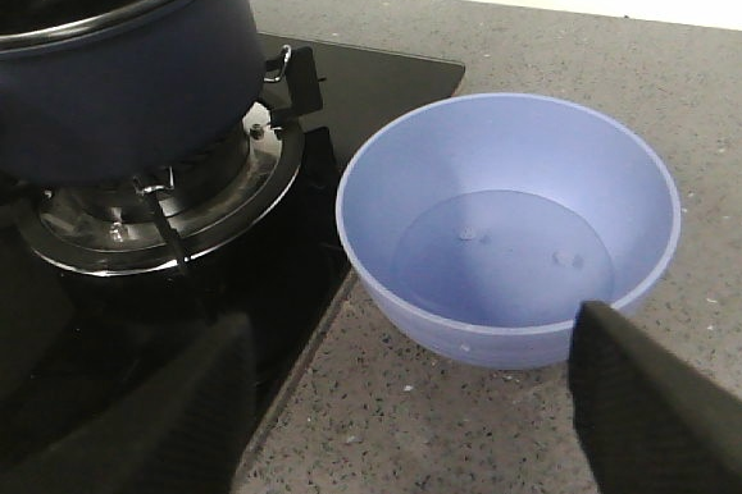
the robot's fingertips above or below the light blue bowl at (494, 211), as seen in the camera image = below
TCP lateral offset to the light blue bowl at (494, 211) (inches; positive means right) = +2
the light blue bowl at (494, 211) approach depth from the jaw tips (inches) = 8
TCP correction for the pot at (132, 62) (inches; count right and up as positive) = -5, +1
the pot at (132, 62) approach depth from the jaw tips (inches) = 7
